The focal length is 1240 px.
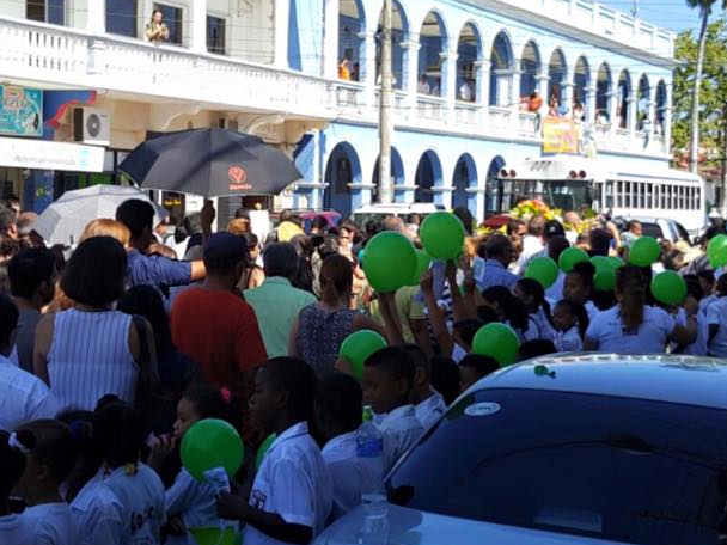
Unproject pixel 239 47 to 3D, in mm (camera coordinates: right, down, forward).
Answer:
(-2808, -5120, 27957)

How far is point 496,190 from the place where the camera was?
119ft

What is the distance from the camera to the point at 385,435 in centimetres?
515

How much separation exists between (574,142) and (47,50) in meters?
22.8

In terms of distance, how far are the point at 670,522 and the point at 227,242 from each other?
10.3 feet

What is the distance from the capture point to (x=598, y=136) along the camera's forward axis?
1857 inches

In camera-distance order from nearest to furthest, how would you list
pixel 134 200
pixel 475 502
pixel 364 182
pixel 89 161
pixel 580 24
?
pixel 475 502 < pixel 134 200 < pixel 89 161 < pixel 364 182 < pixel 580 24

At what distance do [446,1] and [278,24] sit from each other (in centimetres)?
946

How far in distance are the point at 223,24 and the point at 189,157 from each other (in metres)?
18.1

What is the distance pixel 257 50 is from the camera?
28.2 meters

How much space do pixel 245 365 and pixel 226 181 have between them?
4.08m

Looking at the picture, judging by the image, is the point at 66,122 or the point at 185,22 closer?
the point at 66,122

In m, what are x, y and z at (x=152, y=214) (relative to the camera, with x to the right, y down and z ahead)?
(-1.27, -0.35, 7.39)

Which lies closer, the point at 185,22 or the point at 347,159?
the point at 185,22

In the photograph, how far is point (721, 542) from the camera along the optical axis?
3786 mm

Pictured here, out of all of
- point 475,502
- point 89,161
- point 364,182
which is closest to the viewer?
point 475,502

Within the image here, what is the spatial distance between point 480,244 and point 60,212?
3893 millimetres

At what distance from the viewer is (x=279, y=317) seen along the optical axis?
23.5 feet

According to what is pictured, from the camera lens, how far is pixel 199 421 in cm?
471

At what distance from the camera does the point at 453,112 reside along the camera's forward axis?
37180 mm

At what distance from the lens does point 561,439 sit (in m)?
4.19

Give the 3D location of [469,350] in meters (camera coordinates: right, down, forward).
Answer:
(0.64, 0.48, 7.61)
